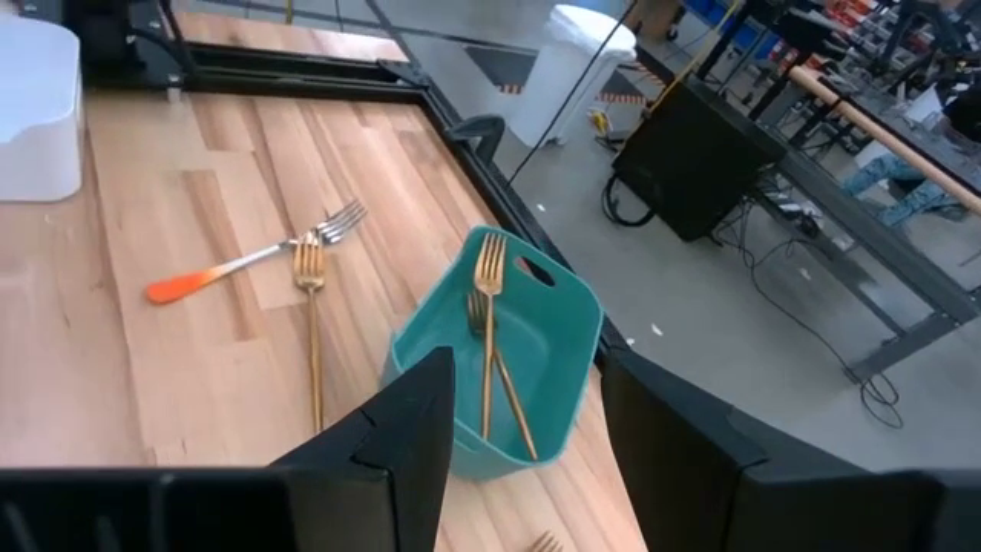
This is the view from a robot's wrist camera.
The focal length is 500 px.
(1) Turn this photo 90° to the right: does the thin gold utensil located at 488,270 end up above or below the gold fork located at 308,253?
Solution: below
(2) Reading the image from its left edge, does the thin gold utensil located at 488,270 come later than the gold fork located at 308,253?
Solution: yes
